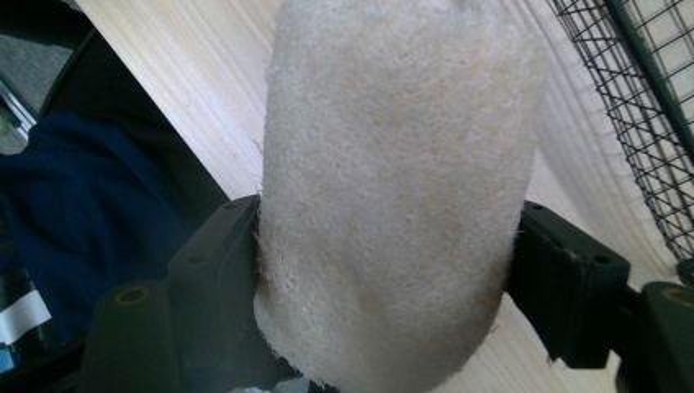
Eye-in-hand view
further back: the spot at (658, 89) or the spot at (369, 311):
The spot at (658, 89).
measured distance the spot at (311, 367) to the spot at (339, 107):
5.8 centimetres.
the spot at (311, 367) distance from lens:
8.1 centimetres.
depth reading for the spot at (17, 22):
36.8 centimetres.
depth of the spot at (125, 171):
30.5 centimetres.
